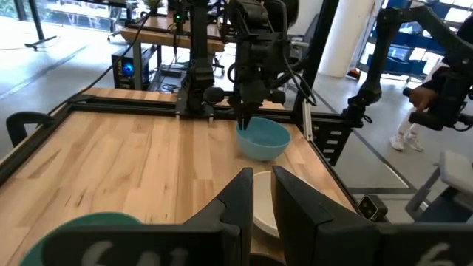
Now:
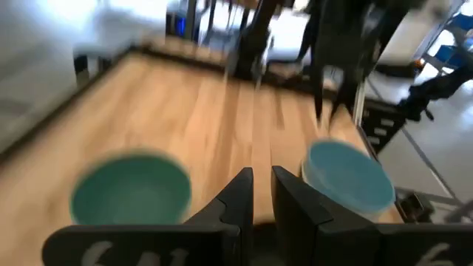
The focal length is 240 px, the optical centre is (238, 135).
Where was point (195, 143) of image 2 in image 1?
[154, 191]
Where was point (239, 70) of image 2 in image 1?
[189, 109]
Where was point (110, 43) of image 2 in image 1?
[54, 96]
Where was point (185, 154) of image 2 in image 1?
[144, 205]
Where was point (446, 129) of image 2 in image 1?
[390, 126]
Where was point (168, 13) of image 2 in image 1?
[114, 58]
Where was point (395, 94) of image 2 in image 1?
[341, 103]
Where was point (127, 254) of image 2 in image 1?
on the gripper
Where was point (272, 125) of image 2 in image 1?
[230, 156]
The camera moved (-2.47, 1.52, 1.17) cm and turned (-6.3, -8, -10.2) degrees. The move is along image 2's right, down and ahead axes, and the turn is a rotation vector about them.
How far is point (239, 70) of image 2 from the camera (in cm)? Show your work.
Match in image 1: (189, 109)
Lens distortion: small
Corrected for the turn = (189, 109) rotated by (6.3, 8, 10.2) degrees = (230, 77)
Parallax in x = 230 − 239 = -9 px, too small to triangulate
Estimated depth ≈ 76.7 cm
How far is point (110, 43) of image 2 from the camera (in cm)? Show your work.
Match in image 1: (54, 96)
Lens distortion: small
Corrected for the turn = (54, 96) rotated by (6.3, 8, 10.2) degrees = (109, 46)
Parallax in y = 46 − 43 = 3 px, too small to triangulate
Estimated depth ≈ 237.7 cm
